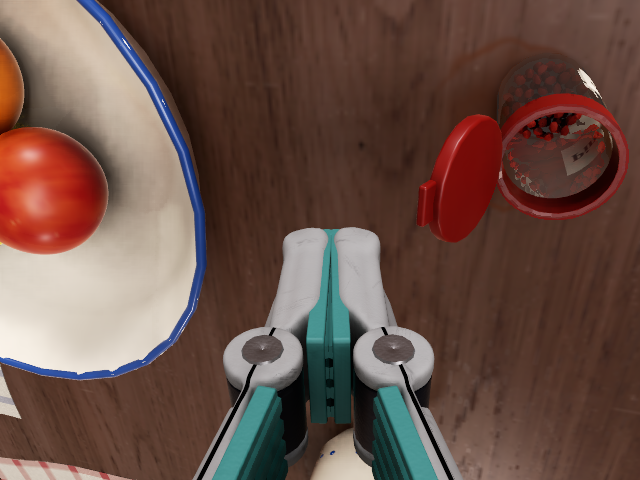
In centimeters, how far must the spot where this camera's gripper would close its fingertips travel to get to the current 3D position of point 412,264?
20.5

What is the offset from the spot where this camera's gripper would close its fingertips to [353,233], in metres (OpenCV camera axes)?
(0.005, -0.016, 0.000)

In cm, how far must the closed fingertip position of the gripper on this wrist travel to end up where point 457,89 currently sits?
17.9

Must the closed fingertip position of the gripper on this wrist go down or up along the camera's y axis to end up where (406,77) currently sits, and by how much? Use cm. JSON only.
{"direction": "up", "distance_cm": 9.8}

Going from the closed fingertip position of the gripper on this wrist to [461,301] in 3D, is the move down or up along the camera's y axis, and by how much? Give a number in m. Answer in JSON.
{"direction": "down", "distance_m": 0.024}

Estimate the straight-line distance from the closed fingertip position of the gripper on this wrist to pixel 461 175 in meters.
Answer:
0.066

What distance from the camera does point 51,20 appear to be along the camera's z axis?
303 mm

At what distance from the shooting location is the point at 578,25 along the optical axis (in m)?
0.245

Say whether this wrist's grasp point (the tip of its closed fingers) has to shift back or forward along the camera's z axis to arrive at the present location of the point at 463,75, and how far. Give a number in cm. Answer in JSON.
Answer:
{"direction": "forward", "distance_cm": 13.4}

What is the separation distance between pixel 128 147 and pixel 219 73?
8.2 centimetres

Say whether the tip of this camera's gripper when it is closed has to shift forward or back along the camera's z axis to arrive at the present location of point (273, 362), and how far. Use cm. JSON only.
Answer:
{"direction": "back", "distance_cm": 3.8}

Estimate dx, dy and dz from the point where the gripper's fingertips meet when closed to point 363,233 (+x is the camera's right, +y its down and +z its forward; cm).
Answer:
(0.8, -1.6, 0.1)

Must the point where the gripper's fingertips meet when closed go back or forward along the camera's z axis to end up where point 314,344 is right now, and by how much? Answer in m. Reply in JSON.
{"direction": "back", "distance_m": 0.031}

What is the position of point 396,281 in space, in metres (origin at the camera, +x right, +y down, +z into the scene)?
(0.049, 0.026, 0.343)

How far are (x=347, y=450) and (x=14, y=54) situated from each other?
0.344 m

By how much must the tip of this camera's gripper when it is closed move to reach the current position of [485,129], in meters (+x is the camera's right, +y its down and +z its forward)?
(0.051, -0.050, 0.039)

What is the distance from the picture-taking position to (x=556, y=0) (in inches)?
9.57

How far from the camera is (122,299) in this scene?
391mm

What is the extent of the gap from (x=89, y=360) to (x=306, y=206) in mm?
193

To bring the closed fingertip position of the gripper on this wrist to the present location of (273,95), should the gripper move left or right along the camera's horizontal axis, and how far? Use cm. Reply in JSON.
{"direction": "left", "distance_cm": 2.9}
